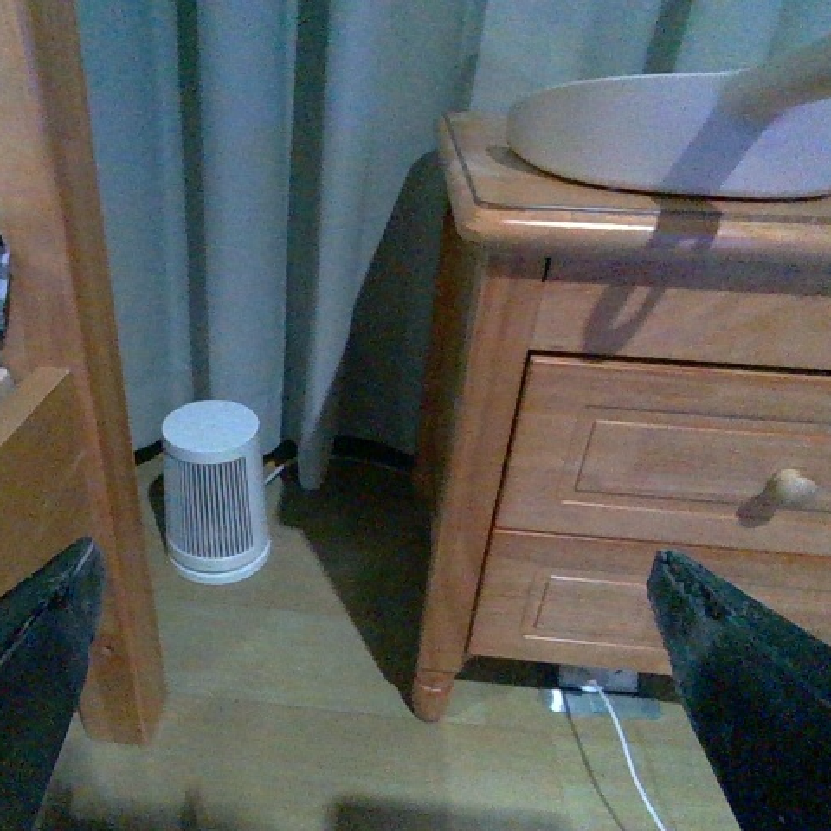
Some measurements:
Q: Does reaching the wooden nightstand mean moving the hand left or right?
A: right
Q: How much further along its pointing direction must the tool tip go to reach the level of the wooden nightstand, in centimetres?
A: 31.5
